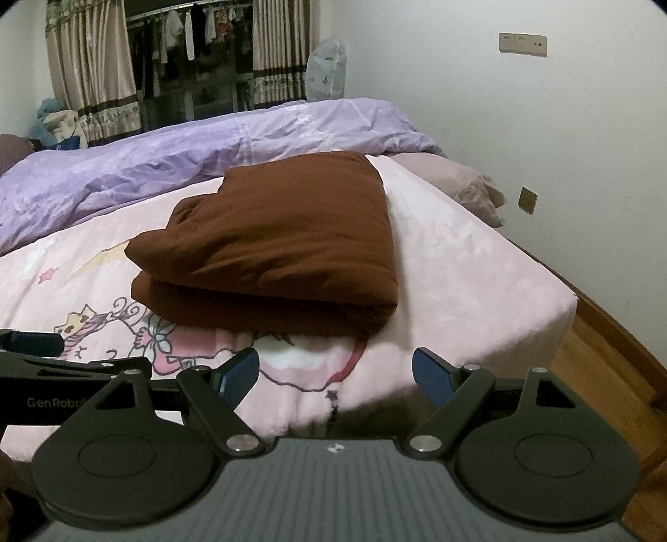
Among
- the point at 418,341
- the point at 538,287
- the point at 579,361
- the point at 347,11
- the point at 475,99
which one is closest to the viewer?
the point at 418,341

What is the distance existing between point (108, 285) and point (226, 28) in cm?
327.6

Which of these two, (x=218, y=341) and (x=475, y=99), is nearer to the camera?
(x=218, y=341)

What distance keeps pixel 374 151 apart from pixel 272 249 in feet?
2.099

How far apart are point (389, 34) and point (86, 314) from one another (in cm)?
213.2

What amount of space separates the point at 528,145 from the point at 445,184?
68.0cm

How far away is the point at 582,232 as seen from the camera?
87.4cm

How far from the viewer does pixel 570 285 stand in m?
0.984

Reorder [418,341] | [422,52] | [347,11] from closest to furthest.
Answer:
1. [418,341]
2. [422,52]
3. [347,11]

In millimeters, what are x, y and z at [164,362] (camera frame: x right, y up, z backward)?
(-167, -84, -268)

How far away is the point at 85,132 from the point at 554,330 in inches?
114.41

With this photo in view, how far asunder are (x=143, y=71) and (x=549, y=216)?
3620 mm

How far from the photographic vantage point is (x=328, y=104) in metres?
0.973

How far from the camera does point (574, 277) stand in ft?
3.124

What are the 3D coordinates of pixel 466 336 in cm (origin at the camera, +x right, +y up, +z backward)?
(13.1, -5.8, -28.7)

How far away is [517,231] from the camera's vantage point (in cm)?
118.9

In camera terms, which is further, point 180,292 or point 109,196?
point 109,196

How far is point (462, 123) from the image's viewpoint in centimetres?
130.0

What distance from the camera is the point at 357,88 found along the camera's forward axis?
7.067 feet

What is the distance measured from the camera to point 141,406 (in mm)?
64

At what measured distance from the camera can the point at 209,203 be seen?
0.302 meters

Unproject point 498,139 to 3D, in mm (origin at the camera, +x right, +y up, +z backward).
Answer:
(720, 606, -1130)

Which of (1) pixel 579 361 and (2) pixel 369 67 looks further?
(2) pixel 369 67
